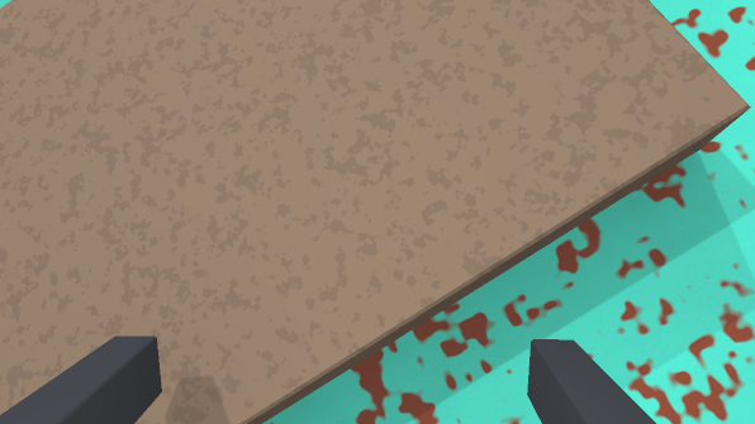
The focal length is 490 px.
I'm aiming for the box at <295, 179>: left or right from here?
left
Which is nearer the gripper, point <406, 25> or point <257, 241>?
point <257, 241>
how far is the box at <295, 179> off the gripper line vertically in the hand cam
1.5 in up
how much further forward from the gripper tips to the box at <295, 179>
1.0 in
